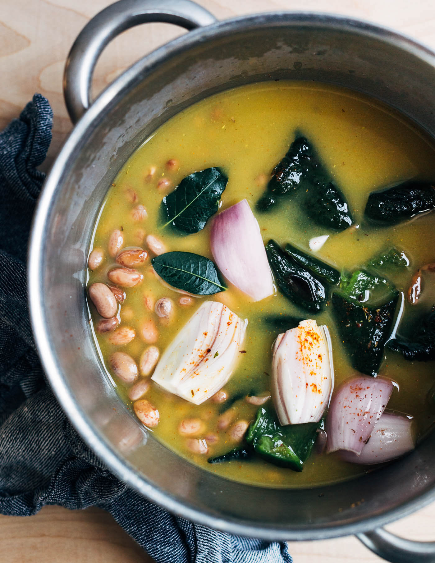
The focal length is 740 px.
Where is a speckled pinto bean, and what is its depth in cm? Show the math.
Pixel: (103, 299)
Edges: (93, 283), (112, 316)
Size in pixels = √((112 − 93)² + (316 − 283)²) = 38 px
Physical size ≈ 1.7 cm
Distance = focal length × physical size ÷ size in pixels = 740 × 1.7 ÷ 38 = 33.1 cm
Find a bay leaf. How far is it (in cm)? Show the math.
Pixel: (188, 272)
Edges: (152, 259), (226, 287)
Size in pixels = √((226 − 152)² + (287 − 259)²) = 79 px
Physical size ≈ 3.5 cm
Distance = focal length × physical size ÷ size in pixels = 740 × 3.5 ÷ 79 = 32.8 cm
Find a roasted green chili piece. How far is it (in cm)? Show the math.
Pixel: (312, 185)
Edges: (281, 160), (349, 226)
Size in pixels = √((349 − 281)² + (226 − 160)²) = 95 px
Physical size ≈ 4.2 cm
Distance = focal length × physical size ÷ size in pixels = 740 × 4.2 ÷ 95 = 32.7 cm
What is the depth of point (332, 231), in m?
0.33
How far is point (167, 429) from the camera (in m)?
0.34
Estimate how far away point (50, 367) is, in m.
0.30
